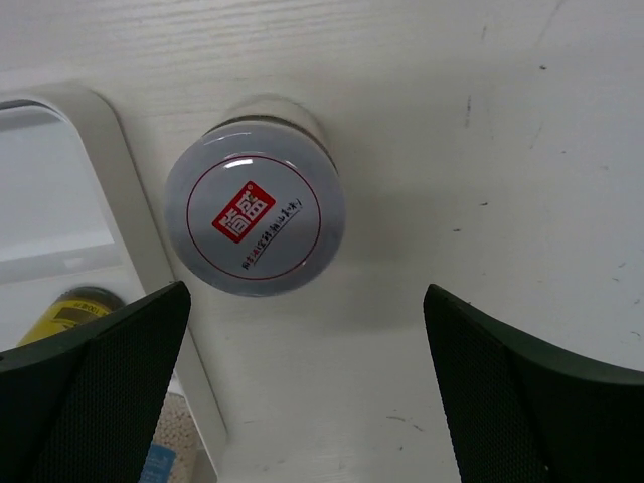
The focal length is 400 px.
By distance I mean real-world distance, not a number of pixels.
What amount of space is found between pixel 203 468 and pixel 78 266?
16.8 cm

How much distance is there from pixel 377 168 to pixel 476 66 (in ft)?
0.234

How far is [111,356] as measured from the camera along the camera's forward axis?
9.4 centimetres

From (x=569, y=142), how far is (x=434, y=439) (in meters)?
0.244

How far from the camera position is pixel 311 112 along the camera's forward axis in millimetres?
206

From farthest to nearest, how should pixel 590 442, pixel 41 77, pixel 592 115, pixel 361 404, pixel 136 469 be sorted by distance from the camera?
1. pixel 361 404
2. pixel 592 115
3. pixel 41 77
4. pixel 136 469
5. pixel 590 442

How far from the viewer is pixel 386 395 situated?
297 millimetres

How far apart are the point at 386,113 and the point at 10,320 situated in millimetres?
260

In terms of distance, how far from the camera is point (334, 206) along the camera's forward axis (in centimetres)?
13.0

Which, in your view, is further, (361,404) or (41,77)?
(361,404)

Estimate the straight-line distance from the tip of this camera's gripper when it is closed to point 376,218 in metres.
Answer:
0.099

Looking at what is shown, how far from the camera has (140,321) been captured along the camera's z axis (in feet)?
0.359

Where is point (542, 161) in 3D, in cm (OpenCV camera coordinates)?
(12.7, -4.9, 22.4)

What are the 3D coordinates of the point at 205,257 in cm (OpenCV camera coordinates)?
(-4.0, 0.3, 13.5)

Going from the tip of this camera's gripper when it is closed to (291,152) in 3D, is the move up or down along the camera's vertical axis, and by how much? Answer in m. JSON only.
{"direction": "up", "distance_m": 0.046}

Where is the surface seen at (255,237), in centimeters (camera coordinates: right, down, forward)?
(-2.3, -0.3, 13.3)

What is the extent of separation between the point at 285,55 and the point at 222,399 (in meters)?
0.235

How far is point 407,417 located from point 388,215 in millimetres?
172

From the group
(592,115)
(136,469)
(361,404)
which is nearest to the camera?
(136,469)

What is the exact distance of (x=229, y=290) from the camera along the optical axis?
141 millimetres

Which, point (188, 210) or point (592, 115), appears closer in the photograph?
point (188, 210)

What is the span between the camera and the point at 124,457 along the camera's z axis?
0.331 ft

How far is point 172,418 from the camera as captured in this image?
264 mm

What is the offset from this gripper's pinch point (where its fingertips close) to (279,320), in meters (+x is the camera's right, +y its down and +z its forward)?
(-0.022, 0.032, 0.113)

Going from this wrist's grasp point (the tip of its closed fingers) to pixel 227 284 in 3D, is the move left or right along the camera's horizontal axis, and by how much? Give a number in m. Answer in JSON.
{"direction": "left", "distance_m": 0.027}

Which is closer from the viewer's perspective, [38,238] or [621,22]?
[621,22]

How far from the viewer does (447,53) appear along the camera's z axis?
19.7cm
